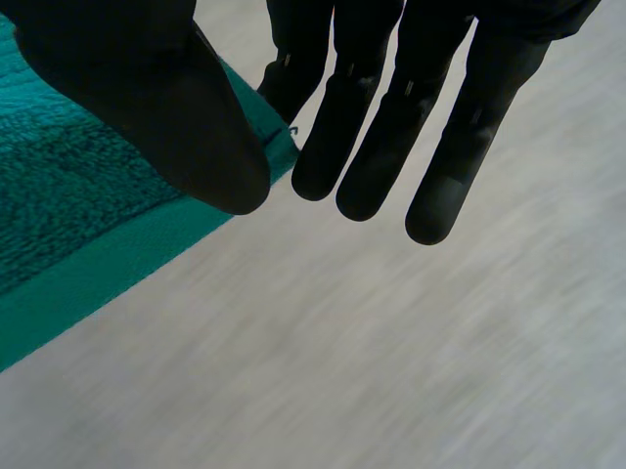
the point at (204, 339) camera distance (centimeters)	28.3
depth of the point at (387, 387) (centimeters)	28.6
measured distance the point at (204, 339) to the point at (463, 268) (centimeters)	20.6
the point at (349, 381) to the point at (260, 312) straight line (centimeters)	8.4
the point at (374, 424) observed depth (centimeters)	28.1
